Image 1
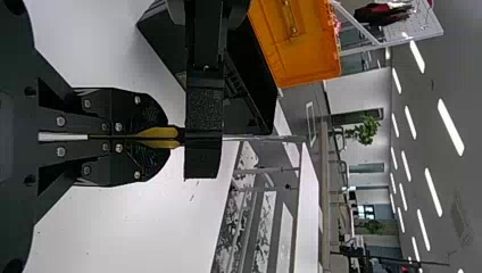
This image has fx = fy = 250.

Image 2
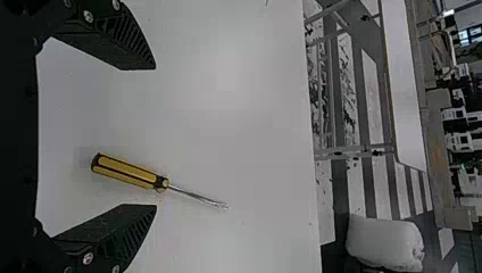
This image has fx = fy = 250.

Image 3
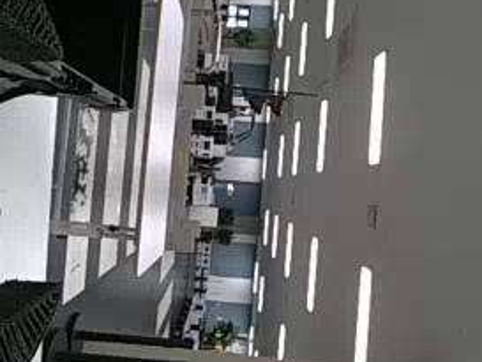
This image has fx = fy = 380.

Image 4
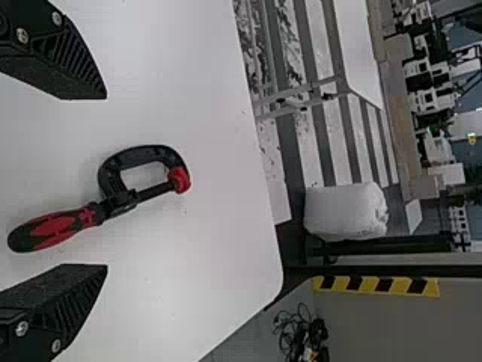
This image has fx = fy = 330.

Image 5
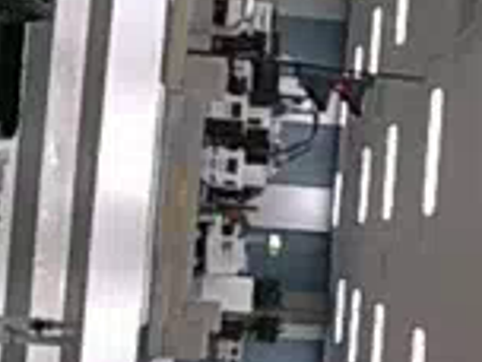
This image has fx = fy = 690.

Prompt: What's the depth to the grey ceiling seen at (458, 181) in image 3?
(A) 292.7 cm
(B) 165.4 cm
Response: A

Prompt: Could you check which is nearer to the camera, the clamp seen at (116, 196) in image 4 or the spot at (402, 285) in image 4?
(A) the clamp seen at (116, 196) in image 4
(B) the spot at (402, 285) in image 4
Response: A

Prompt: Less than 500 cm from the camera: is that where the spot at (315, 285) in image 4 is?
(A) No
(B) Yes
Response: B

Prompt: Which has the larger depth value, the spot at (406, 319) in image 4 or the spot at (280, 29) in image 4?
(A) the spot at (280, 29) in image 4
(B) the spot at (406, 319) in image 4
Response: A

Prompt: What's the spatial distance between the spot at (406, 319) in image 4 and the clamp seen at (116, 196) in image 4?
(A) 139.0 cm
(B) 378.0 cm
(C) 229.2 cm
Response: C

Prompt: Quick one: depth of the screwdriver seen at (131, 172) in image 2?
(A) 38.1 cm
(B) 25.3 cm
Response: B

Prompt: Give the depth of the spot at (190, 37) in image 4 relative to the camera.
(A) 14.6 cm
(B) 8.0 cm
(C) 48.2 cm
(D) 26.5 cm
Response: C

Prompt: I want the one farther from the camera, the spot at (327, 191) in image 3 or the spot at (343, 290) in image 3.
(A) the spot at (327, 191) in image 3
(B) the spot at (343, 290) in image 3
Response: A

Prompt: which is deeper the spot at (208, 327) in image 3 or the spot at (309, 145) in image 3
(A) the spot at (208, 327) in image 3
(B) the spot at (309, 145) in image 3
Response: A

